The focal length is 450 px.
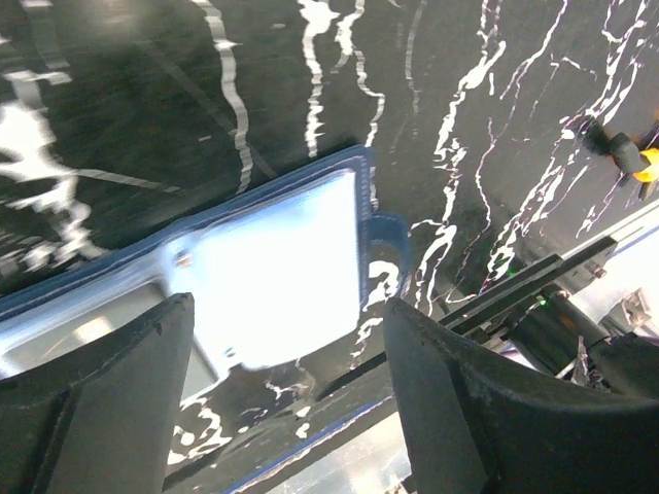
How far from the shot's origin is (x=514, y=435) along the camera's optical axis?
0.07 meters

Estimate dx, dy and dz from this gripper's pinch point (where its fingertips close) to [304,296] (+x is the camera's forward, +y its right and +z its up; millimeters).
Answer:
(58, 3, -4)

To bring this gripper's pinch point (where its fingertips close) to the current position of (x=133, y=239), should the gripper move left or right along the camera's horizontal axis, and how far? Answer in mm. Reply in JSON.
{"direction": "left", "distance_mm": 50}

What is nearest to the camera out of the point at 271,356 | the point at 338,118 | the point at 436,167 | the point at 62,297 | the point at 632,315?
the point at 62,297

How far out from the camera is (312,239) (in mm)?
185

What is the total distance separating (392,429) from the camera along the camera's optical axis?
1.597ft

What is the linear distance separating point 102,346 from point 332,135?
0.342ft

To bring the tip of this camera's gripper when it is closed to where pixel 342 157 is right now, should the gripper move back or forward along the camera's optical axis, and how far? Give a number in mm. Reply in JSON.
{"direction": "forward", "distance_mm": 21}

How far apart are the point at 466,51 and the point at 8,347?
19.0 centimetres

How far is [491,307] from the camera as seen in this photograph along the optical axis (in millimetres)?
371

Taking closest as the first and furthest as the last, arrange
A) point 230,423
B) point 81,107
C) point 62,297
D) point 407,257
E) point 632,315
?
point 81,107
point 62,297
point 407,257
point 230,423
point 632,315

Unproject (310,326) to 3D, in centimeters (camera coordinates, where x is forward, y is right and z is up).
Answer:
(22.2, -1.0, -4.0)

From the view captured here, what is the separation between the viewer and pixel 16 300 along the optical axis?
131 mm

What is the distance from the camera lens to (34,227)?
0.12m

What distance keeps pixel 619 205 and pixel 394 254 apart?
0.24 meters

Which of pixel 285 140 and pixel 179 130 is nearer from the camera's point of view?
pixel 179 130

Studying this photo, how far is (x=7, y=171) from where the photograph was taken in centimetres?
10.8

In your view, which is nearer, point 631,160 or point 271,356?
point 271,356

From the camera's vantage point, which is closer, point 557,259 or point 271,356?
point 271,356

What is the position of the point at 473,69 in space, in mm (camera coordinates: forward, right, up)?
(178, 55, 69)

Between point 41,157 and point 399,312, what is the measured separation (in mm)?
106

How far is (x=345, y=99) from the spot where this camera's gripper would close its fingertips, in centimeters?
7.3

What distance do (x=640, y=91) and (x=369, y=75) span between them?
0.20m

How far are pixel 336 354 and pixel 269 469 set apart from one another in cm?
15.5

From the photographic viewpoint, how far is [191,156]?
0.443 ft

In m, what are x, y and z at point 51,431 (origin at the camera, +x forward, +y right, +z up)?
(0.060, -0.040, -0.027)

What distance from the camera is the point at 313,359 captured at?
276 millimetres
